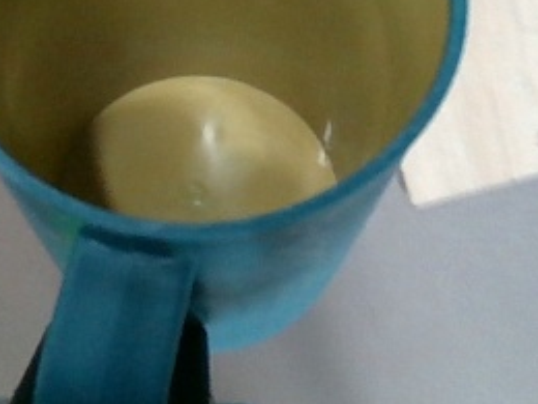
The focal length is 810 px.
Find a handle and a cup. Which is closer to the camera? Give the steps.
Handle: pixel (123, 301), depth ~ 11.2 cm
Cup: pixel (197, 5), depth ~ 18.3 cm
Depths: 11.2 < 18.3
Answer: handle
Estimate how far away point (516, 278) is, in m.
0.552
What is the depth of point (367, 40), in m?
0.161
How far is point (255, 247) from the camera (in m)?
0.114
